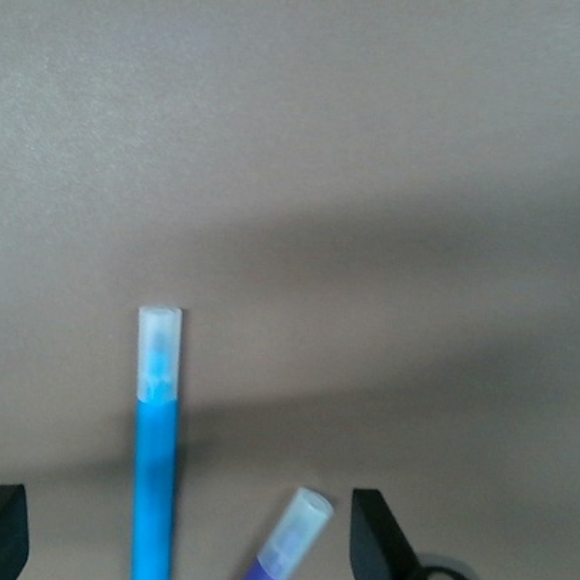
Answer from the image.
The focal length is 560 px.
To line the gripper up with the purple marker @ (272, 576), it should move 0.03 m right and 0.06 m down.
Compared with the jaws, the blue marker @ (154, 498) is off to the left.
Projected onto the approach axis, the distance from the fingertips to the purple marker @ (272, 576) comes to 0.06 m.
The distance between the lens and the blue marker @ (154, 498) is 0.22 m.
